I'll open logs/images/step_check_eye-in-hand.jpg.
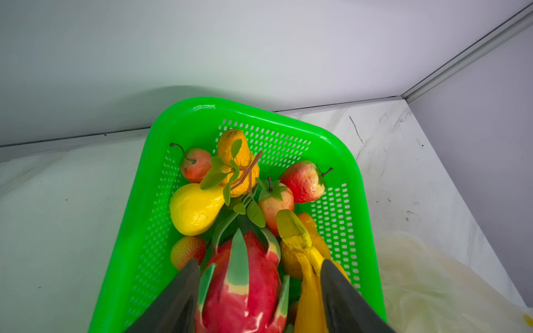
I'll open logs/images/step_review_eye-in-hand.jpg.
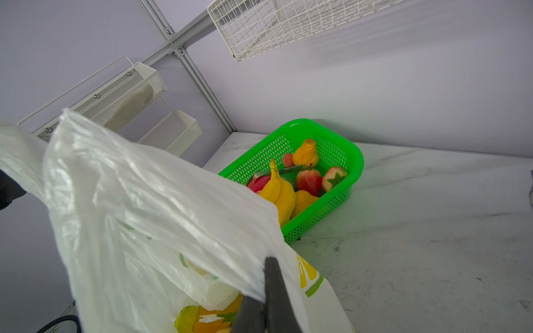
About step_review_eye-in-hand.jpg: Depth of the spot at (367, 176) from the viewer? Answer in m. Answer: Approx. 0.412 meters
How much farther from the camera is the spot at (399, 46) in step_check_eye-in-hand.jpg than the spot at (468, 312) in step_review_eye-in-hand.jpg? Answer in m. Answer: 0.120 meters
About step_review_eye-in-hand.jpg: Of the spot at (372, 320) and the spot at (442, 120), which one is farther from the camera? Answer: The spot at (442, 120)
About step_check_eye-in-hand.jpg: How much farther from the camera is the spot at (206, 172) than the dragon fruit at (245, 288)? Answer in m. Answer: Approx. 0.063 meters
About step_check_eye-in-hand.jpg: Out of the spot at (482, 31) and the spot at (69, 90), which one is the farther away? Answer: The spot at (482, 31)
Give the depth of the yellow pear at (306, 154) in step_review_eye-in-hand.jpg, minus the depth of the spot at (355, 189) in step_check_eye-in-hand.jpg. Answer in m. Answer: 0.203 meters
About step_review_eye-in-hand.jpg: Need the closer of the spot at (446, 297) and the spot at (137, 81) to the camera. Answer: The spot at (446, 297)
